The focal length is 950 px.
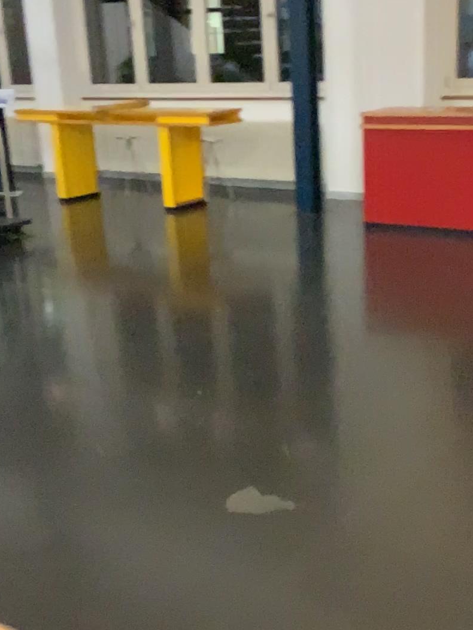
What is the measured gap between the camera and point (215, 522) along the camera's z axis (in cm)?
300

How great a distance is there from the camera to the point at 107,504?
3.17 m

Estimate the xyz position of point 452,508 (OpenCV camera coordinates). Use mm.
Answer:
(693, 621, 2996)

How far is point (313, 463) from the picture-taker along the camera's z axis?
3.37 m

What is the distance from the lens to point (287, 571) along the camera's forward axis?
8.83 feet

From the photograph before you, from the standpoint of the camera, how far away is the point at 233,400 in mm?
3995

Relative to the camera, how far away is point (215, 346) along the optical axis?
4669 mm

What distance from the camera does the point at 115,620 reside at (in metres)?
2.52

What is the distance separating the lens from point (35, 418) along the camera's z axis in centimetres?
393

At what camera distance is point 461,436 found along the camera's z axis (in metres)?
3.53
